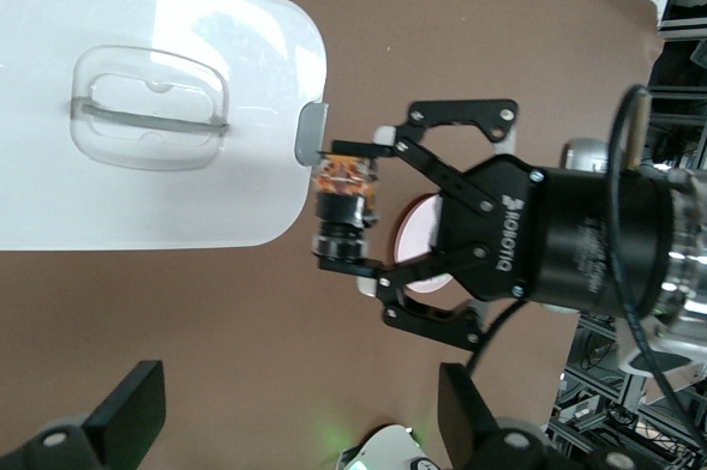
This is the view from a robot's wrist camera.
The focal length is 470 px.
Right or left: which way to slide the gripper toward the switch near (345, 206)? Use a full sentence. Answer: For alignment with the switch near (345, 206), the direction of travel is right.
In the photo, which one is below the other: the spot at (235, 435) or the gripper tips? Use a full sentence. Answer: In the photo, the spot at (235, 435) is below the gripper tips.
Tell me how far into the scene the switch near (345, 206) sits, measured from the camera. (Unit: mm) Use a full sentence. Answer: The switch near (345, 206) appears at a camera distance of 244 millimetres.
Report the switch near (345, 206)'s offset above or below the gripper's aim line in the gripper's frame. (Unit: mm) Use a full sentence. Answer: The vertical component of the switch near (345, 206)'s offset from the gripper axis, in the wrist image, is 58 millimetres up.
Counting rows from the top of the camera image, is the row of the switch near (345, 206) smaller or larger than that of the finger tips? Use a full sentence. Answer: The row number is smaller for the switch near (345, 206).
